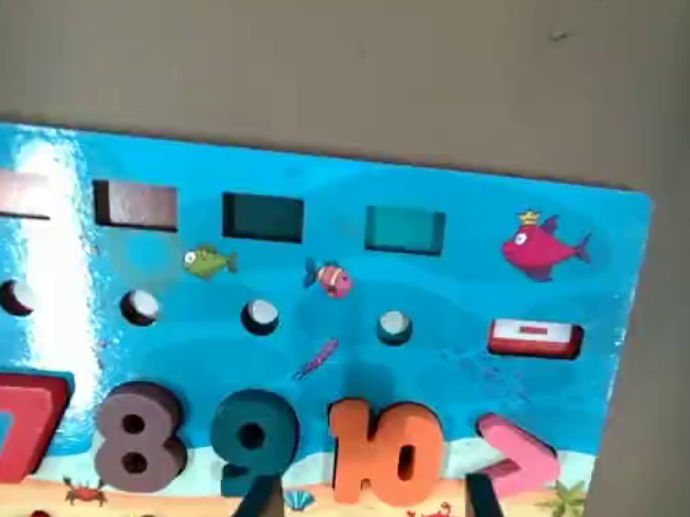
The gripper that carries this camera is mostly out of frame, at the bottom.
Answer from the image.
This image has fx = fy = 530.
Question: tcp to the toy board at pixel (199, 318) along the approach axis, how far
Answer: 2.8 cm

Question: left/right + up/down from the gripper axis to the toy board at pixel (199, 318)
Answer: left by 6.1 cm; up by 4.8 cm

